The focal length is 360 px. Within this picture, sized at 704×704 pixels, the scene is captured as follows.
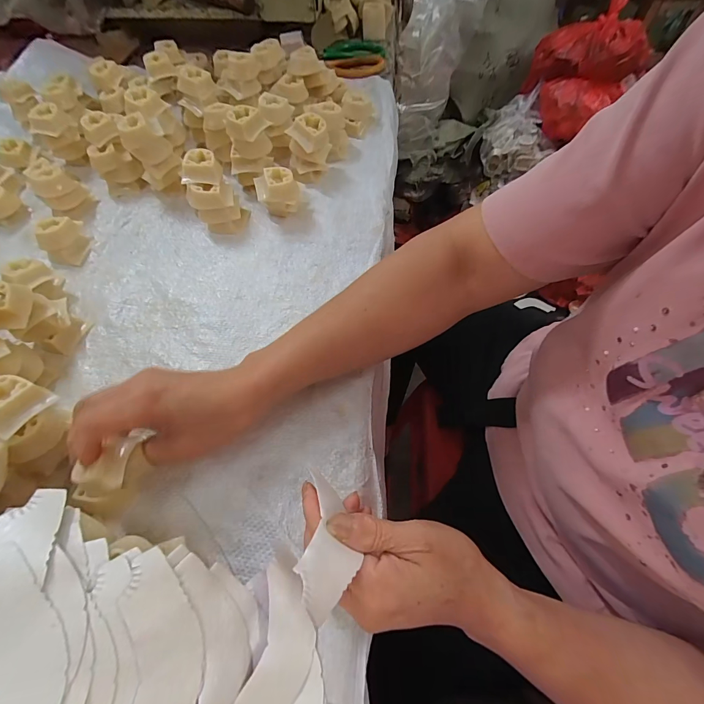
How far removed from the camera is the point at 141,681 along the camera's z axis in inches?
7.18

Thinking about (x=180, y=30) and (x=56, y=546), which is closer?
(x=56, y=546)

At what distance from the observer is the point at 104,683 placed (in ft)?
0.57

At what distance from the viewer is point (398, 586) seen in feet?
0.63

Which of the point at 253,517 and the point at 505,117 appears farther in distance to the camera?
the point at 505,117

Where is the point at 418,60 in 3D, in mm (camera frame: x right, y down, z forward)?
(191, -838, 1028)

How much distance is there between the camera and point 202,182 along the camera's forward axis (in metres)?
0.37

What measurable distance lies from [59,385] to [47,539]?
0.18 meters

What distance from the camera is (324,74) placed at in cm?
49.4

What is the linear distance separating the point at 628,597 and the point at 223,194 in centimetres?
50.6

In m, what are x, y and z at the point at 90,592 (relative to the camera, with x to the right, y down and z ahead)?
(-0.135, 0.124, 0.185)

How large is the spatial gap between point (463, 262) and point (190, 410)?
0.22 m

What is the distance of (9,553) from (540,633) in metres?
0.28

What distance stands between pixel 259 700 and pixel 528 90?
152.0 centimetres

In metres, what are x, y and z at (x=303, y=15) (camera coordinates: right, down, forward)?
(-0.079, -0.545, 0.579)

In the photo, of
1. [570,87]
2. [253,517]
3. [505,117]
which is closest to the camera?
[253,517]

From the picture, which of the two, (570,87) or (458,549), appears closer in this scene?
(458,549)

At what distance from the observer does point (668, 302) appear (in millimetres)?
197

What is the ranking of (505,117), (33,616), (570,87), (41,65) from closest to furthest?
1. (33,616)
2. (41,65)
3. (570,87)
4. (505,117)

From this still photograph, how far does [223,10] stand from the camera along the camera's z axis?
0.58 m

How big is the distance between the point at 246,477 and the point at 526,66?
155.4 centimetres

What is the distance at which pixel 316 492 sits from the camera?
231 millimetres

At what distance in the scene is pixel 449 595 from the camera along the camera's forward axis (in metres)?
0.19
